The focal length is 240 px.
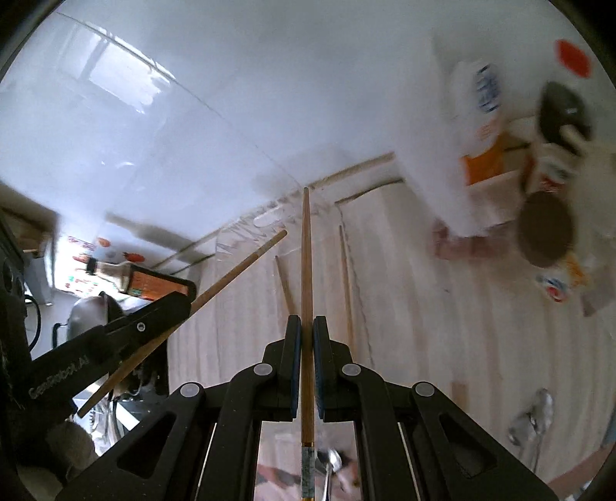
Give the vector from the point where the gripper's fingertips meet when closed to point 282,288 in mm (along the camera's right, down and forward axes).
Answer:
(-38, 4, 222)

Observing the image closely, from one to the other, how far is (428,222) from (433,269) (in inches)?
2.40

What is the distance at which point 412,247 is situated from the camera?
269mm

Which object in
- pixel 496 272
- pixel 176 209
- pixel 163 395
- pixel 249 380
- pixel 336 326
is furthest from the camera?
pixel 163 395

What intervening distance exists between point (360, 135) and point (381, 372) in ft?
0.904

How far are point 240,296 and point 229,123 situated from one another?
276 millimetres

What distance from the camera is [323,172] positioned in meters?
0.299

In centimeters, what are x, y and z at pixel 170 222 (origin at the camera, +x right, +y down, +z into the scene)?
(-23.9, -6.8, 36.2)

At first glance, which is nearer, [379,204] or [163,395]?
[379,204]

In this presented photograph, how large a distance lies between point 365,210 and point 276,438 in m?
0.360

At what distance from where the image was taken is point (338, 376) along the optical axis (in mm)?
79

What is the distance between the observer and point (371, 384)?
0.234 feet

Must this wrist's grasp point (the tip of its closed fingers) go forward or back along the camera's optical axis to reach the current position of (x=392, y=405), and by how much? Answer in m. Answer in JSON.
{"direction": "back", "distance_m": 0.068}

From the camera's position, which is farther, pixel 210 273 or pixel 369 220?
pixel 210 273

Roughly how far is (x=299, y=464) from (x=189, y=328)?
34.2cm

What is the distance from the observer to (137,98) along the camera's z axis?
0.145 meters

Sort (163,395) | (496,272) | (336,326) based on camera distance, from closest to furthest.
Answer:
(496,272) < (336,326) < (163,395)

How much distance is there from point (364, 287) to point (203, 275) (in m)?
0.338

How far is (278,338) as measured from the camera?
0.331m

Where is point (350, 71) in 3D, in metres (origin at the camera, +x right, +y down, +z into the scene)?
(0.039, -0.173, 0.163)

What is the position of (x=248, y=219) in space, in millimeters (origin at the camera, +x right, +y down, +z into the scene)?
(-96, -70, 377)

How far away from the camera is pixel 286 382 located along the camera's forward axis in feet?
0.249

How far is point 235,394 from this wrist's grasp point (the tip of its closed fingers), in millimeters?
69

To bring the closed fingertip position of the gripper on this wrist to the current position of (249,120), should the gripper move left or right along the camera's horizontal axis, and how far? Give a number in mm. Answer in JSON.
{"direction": "left", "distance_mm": 61}

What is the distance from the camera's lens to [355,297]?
29.1 cm

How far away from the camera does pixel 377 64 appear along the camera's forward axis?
0.154m

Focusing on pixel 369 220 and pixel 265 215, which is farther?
pixel 265 215
